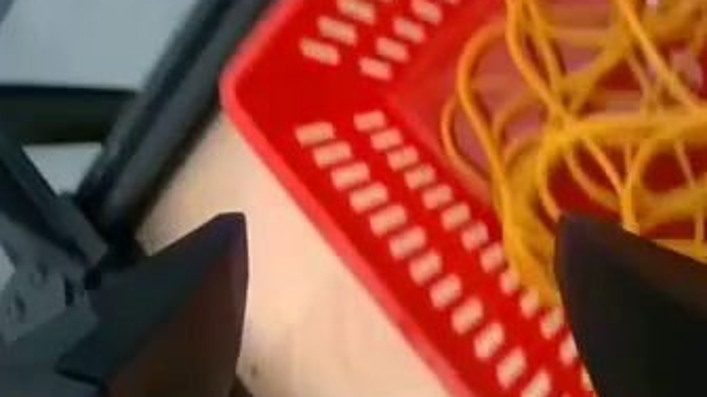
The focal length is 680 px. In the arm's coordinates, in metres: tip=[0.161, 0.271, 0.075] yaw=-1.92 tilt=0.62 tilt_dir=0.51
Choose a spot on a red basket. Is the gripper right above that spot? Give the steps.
Red basket: at (358, 26)
Spot straight below the gripper: (518, 220)
Gap right in the picture ≈ -0.031 m
Gap up in the picture ≈ 0.048 m
Picture right, in the arm's axes = (cos(yaw), sin(yaw)) = (cos(-1.92), sin(-1.92)) = (-0.342, -0.940)
Picture up, in the arm's axes = (-sin(yaw), cos(yaw)) = (0.940, -0.342)
Move = gap right · picture right + gap up · picture up = -0.031 · (-0.342, -0.940) + 0.048 · (0.940, -0.342) = (0.056, 0.013) m
Target = tip + move = (0.161, 0.271) + (0.056, 0.013) = (0.217, 0.284) m
Distance to move = √(0.056² + 0.013²) = 0.057 m
Lined up (within 0.02 m)? 0.057 ≥ 0.02, so no
